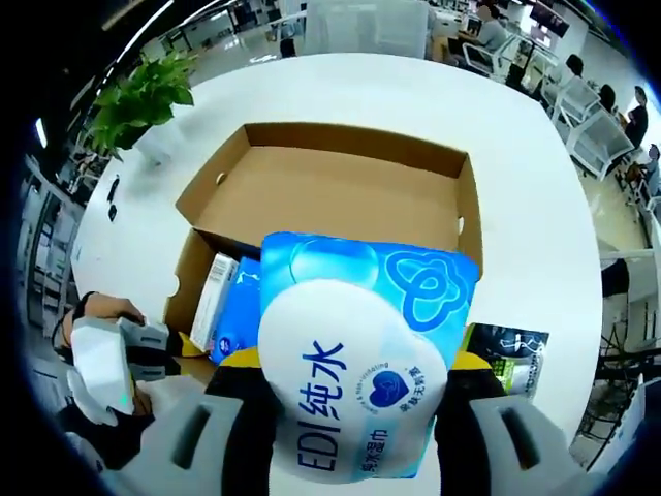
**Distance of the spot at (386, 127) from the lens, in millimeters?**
356 mm.

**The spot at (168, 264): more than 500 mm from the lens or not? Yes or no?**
No.

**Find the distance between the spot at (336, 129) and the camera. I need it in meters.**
0.225 m.

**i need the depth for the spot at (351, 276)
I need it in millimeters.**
70 mm.

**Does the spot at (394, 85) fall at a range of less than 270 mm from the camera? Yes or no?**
No.

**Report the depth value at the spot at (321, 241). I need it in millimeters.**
77 mm.

